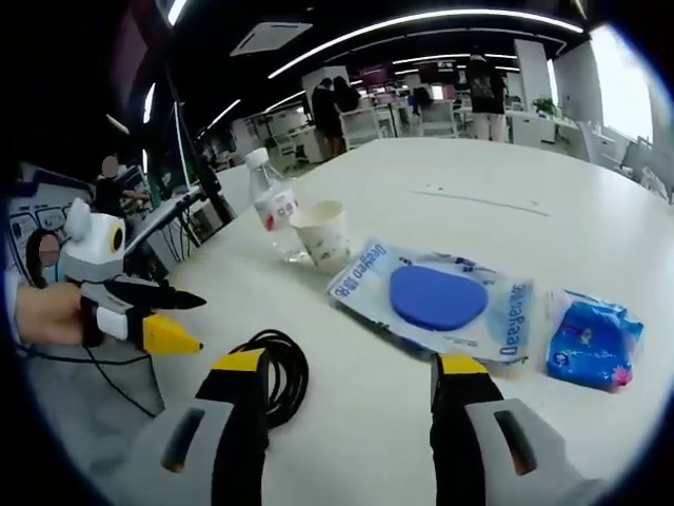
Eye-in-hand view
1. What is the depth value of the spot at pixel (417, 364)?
0.17 m
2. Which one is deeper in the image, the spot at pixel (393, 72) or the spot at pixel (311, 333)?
the spot at pixel (393, 72)
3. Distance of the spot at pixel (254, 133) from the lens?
4.68 m
